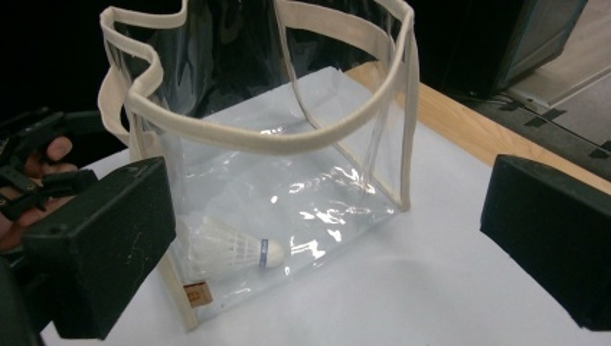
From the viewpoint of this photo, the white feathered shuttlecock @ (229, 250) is 30.2 cm away.
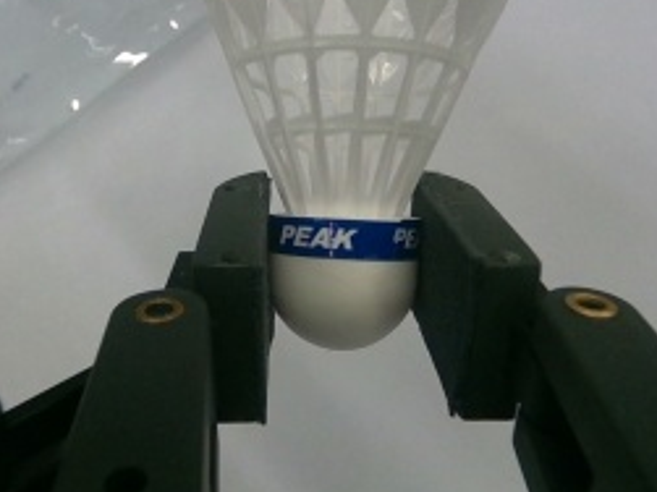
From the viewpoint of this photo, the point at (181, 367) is 6.3 cm away.
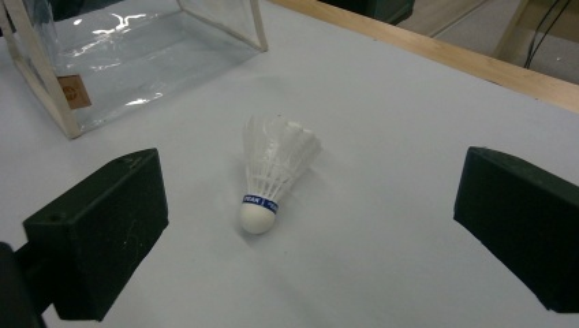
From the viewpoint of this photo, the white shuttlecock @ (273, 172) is 21.1 cm away.
